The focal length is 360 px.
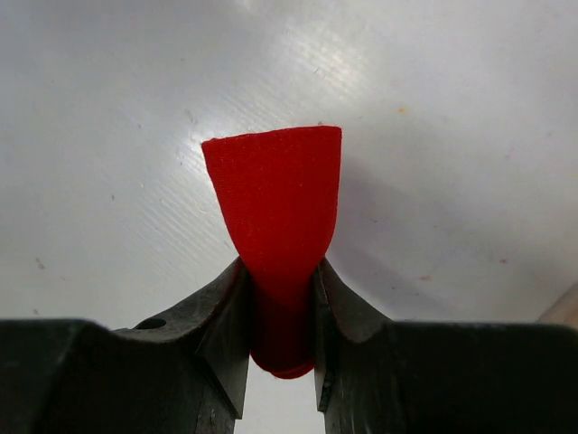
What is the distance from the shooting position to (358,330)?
0.229 ft

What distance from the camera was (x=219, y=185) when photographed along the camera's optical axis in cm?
11.4

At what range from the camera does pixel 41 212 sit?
9.56 inches

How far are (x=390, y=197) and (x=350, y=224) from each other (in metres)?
0.026

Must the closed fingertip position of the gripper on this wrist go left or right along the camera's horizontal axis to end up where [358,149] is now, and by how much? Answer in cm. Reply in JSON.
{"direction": "right", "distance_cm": 3.9}

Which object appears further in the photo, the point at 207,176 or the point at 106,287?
the point at 106,287

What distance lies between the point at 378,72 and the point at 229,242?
0.128m

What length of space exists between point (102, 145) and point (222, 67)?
0.093m

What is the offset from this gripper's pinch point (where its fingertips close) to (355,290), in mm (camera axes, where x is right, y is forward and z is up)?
(40, 60, -26)

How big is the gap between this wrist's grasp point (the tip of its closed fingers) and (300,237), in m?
0.035

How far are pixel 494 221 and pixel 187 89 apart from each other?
184 mm

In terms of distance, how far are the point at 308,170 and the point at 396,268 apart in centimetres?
11.2

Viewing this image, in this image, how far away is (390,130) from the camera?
18.6 cm

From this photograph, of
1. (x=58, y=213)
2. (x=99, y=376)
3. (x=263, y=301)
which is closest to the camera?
(x=99, y=376)

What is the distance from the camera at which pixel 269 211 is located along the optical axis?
0.374 feet

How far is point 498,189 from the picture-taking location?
181 mm

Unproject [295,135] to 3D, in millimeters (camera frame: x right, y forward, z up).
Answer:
(0, 110, 25)

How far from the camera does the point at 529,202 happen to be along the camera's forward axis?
0.180m

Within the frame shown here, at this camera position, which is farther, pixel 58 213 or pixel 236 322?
pixel 58 213

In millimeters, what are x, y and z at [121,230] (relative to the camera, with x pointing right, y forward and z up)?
(-115, 232, -10)

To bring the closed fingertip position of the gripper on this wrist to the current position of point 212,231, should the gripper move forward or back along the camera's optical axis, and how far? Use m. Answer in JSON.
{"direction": "forward", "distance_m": 0.070}

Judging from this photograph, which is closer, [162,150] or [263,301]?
[263,301]

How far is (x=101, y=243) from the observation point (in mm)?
238

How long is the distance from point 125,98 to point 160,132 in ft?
0.098

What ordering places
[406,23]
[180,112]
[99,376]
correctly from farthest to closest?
1. [180,112]
2. [406,23]
3. [99,376]

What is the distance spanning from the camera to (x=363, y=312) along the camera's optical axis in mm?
83

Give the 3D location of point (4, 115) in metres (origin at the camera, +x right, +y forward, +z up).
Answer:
(-0.193, 0.232, 0.066)
